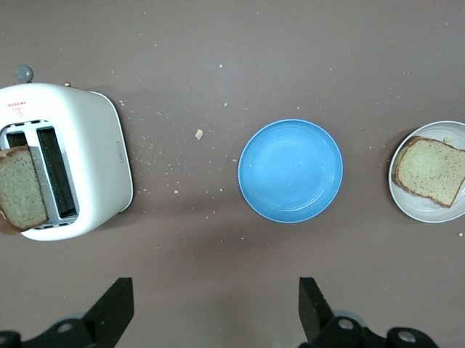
Bucketing x into two bins where bin 0 is the right half, which does the slice seen at (429, 166) fall in, column 0 or column 1?
=> column 0
From the camera's view, which of right or left makes the statement 'the toaster seen at (68, 125) lies to the ___ of the slice seen at (429, 166)' untrue?
=> right
With pixel x increasing to the right, is the image centre's x minus the toaster seen at (68, 125)'s x-coordinate negative or positive?
=> positive
